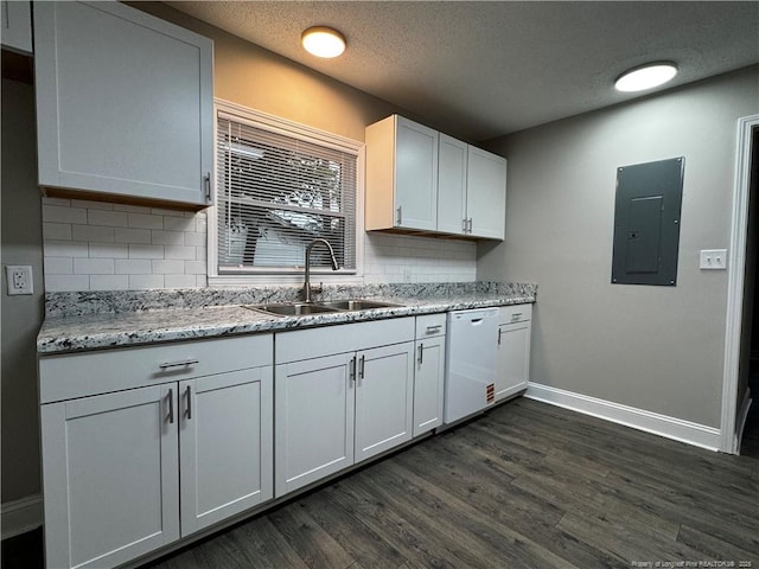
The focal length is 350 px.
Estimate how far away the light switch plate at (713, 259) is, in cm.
234.1
